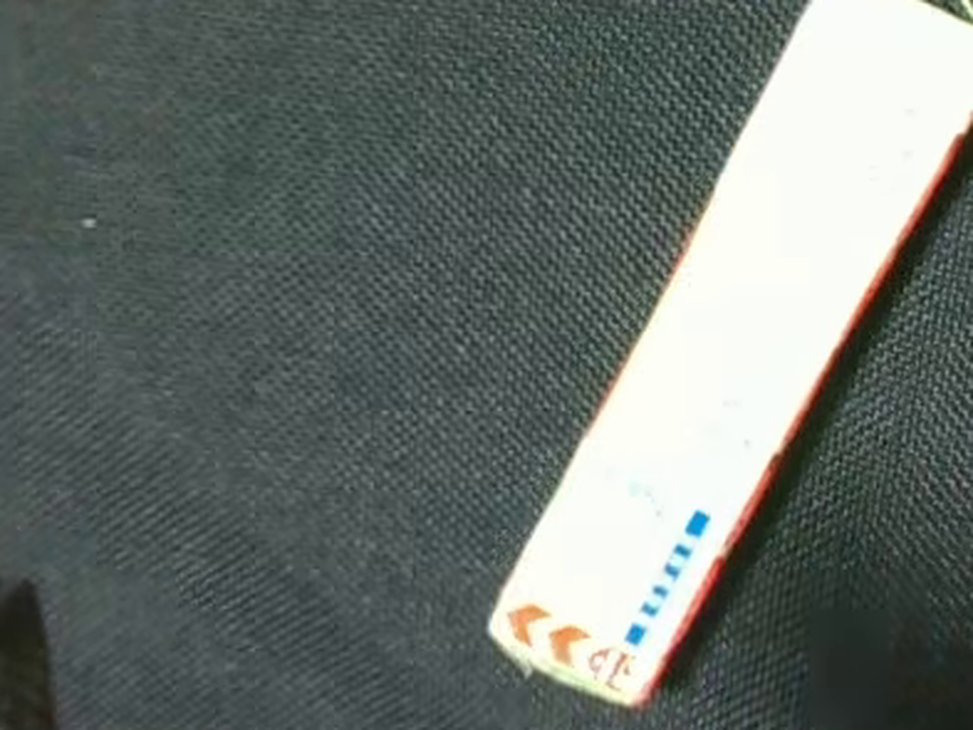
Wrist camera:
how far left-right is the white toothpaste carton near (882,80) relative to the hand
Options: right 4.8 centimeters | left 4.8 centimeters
right 4.8 centimeters

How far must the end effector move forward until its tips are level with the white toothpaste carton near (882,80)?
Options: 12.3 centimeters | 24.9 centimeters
12.3 centimeters

